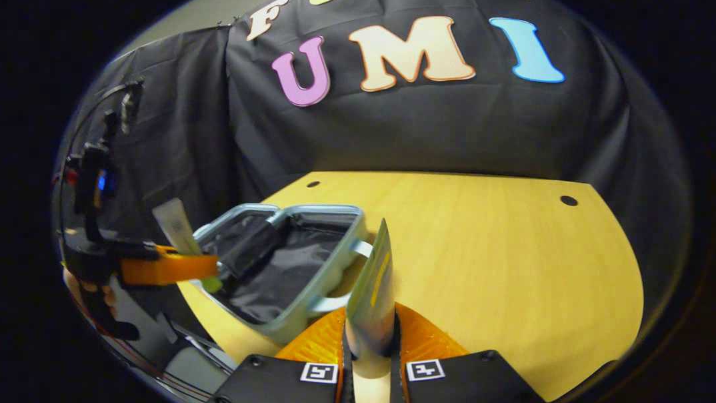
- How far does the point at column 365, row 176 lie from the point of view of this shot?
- 0.76 metres
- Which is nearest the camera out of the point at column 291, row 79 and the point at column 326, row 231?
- the point at column 326, row 231
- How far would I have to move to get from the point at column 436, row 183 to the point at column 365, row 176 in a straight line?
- 0.26 metres
